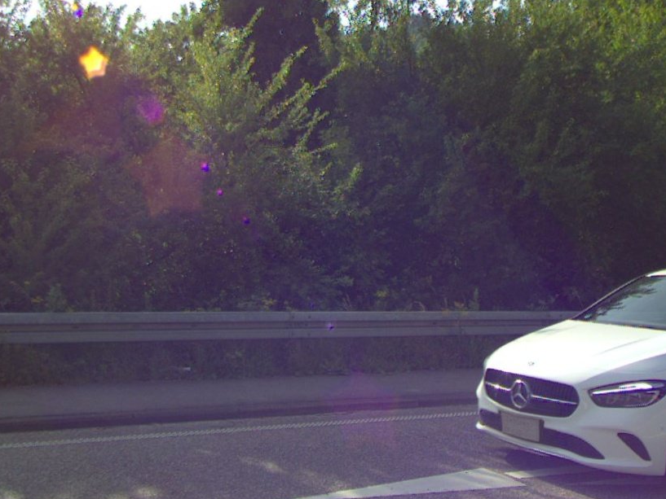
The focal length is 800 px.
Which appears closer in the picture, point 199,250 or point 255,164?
point 199,250

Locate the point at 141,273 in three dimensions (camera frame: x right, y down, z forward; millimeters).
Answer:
(-2605, 307, 10713)

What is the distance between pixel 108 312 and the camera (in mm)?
8556

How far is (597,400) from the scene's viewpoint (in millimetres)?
6353

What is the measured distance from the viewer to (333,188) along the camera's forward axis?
42.1ft

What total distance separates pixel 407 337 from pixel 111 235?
4074mm

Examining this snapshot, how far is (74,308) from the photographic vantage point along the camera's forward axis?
8.38 meters

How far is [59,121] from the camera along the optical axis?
472 inches

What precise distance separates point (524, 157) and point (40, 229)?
22.8ft

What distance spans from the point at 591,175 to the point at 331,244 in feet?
14.0

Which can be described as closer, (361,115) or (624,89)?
(624,89)

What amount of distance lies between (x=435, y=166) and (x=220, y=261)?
4.29m

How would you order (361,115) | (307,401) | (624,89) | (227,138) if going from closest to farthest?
(307,401), (227,138), (624,89), (361,115)

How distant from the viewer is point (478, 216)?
12809mm

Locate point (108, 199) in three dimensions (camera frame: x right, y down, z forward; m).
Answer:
(-2.69, -0.58, 9.50)

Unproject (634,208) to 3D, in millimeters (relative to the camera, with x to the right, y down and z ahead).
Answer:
(4955, -646, 13574)

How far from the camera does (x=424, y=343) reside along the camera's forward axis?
10680 mm

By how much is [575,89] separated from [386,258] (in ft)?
13.6

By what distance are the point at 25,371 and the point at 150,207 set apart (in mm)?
2743

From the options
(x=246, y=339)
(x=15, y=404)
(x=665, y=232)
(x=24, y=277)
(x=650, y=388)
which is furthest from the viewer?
(x=665, y=232)

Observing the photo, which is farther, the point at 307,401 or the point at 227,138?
the point at 227,138

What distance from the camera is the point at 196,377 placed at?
8.72 m

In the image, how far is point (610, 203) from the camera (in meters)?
14.3
